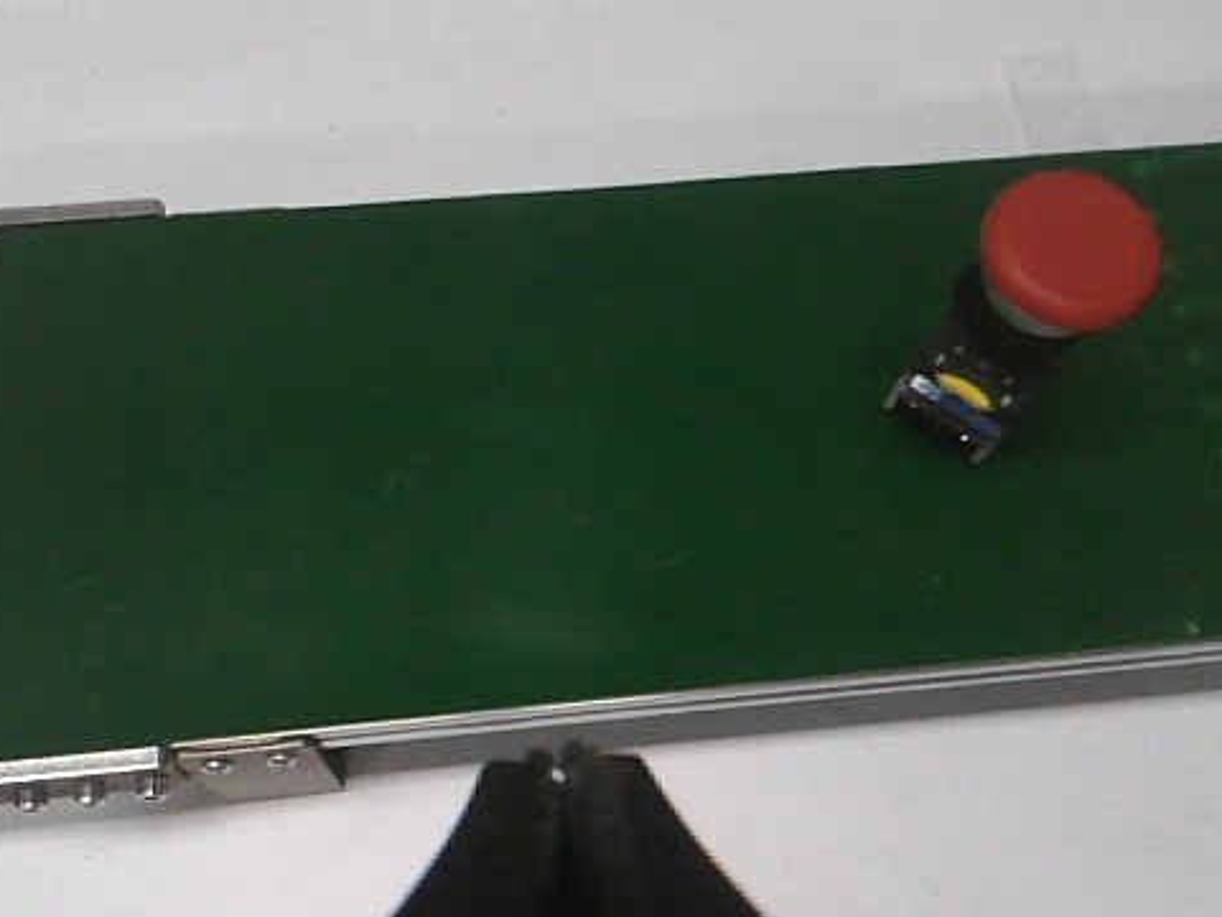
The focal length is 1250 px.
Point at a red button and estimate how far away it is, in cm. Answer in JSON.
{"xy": [1070, 243], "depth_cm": 26.4}
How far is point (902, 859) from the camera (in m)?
0.37
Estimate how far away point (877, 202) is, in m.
0.36
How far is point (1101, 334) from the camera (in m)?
0.34
